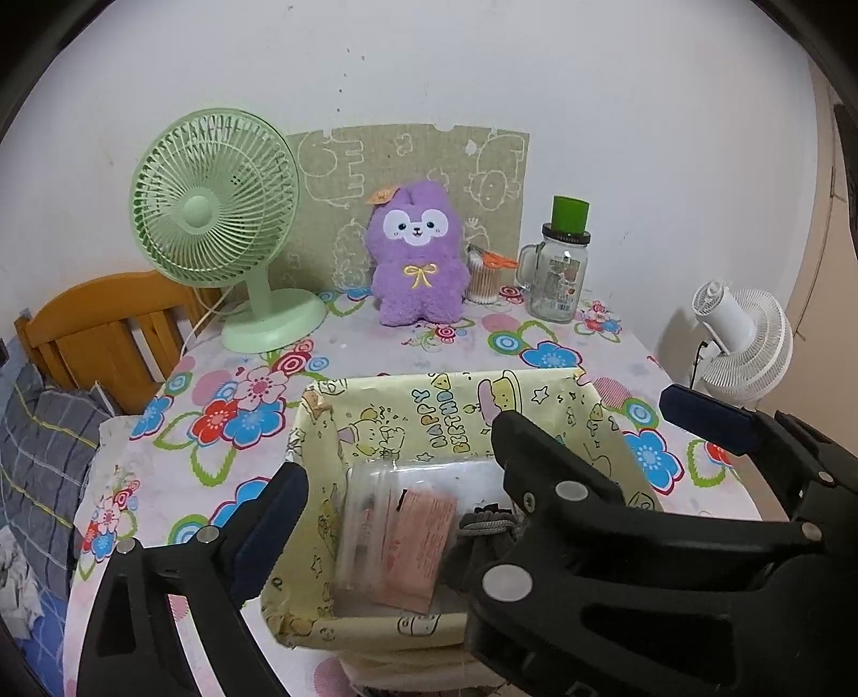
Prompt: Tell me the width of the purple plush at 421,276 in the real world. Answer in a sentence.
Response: Measured across, the purple plush at 421,276 comes to 4.8 inches.

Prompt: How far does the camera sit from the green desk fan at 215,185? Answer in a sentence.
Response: The photo places the green desk fan at 215,185 at a depth of 9.4 inches.

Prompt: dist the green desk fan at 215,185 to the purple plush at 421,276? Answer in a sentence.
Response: Taking depth into account, the green desk fan at 215,185 and the purple plush at 421,276 are 11.3 inches apart.

